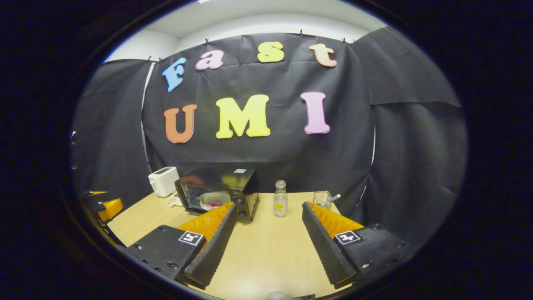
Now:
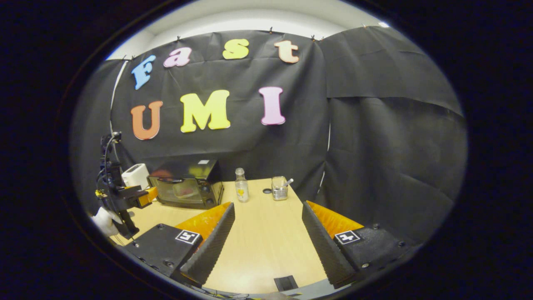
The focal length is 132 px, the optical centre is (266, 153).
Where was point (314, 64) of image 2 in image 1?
[353, 68]
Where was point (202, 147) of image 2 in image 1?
[240, 155]
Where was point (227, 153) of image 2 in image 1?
[267, 162]
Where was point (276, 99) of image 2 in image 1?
[320, 105]
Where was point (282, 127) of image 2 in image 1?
[326, 137]
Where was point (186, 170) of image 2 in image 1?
[220, 179]
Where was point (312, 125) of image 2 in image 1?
[357, 134]
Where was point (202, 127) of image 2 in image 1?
[240, 134]
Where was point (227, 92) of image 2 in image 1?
[266, 97]
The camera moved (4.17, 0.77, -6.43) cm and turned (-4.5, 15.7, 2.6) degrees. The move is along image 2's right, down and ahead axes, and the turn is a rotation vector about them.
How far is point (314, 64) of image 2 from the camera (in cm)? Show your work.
Same point in image 1: (353, 68)
Lens distortion: too large to triangulate
Depth by eye ≈ 78.0 cm
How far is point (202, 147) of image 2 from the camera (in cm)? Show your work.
Same point in image 1: (240, 155)
Lens distortion: small
Corrected for the turn = (240, 155) rotated by (4.5, -15.7, -2.6) degrees = (199, 146)
Disparity in x = 199 − 202 = -3 px, too small to triangulate
Depth by eye ≈ 81.6 cm
